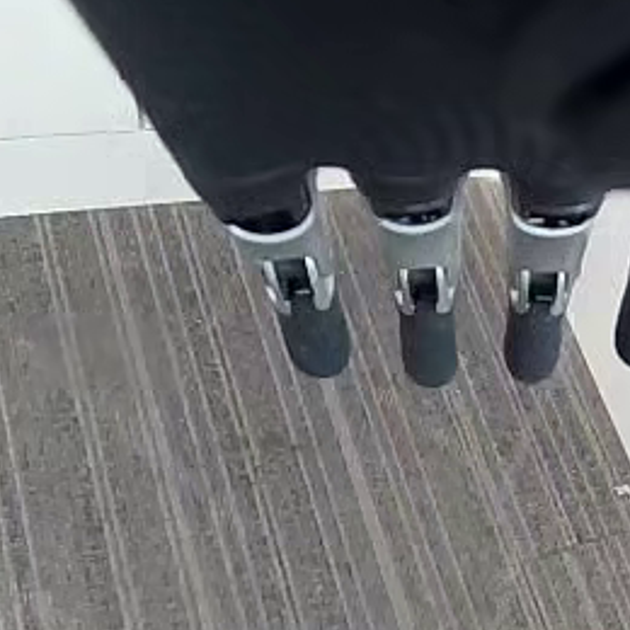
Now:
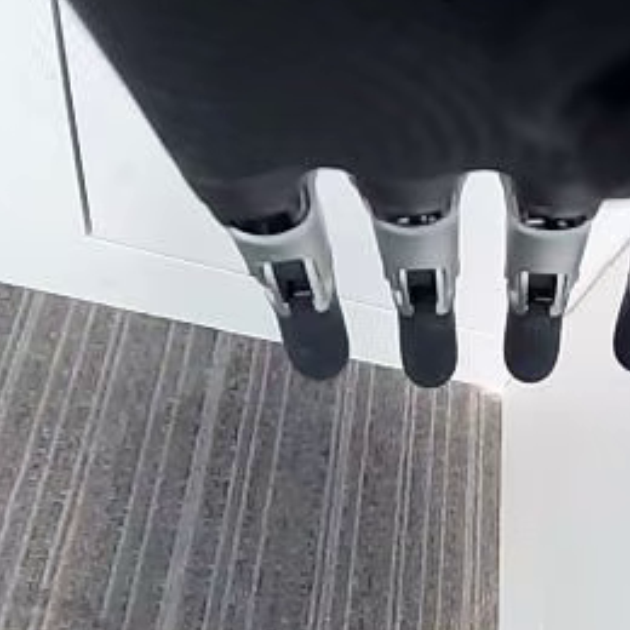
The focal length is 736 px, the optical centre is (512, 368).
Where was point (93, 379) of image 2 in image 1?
[184, 268]
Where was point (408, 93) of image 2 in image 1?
on the gripper
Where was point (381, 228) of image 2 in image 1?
on the gripper
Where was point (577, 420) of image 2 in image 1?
hidden
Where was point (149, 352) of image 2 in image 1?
[217, 234]
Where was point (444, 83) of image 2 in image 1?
on the gripper
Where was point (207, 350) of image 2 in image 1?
hidden
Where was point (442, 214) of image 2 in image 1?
on the gripper
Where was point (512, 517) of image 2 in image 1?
hidden
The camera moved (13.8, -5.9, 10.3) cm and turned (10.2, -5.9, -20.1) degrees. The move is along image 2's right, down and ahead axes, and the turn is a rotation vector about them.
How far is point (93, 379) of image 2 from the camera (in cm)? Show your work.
In image 1: (184, 268)
Lens distortion: small
Without the rotation = (184, 268) rotated by (-10.2, 5.9, 20.1) degrees = (304, 311)
Disparity in x = 304 - 93 = 211 px
Pixels from centre = 304 - 512 = -208 px
Depth = (focal length * move right - pixels from centre * move ahead) / disparity = (736 * 13.8 - (-208) * 10.3) / 211 = (10156.8 - (-2142.4)) / 211 = 12299.2 / 211 = 58.3 cm
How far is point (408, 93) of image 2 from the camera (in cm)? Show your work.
In image 1: it moves with the camera, so can't triangulate
Depth ~ 7.0 cm
